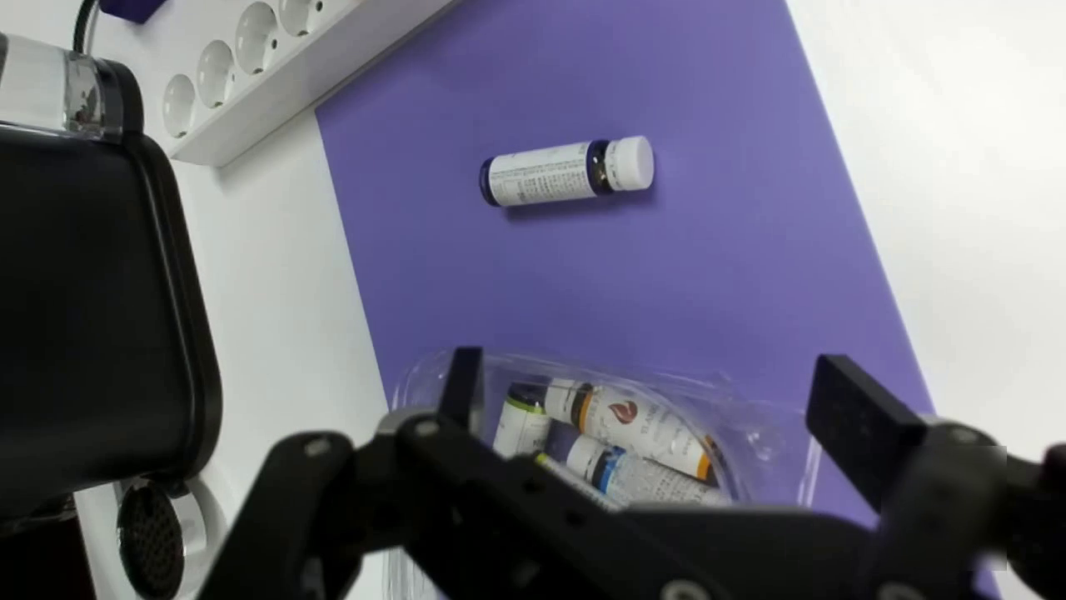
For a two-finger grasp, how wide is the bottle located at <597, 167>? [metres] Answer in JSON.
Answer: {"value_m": 0.023}
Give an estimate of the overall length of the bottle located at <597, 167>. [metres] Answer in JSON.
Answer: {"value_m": 0.081}
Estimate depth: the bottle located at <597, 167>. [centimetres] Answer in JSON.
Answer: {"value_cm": 25.6}
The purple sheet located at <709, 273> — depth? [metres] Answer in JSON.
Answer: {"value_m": 0.257}
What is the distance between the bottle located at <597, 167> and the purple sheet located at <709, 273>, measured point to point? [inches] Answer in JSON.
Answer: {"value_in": 2.5}
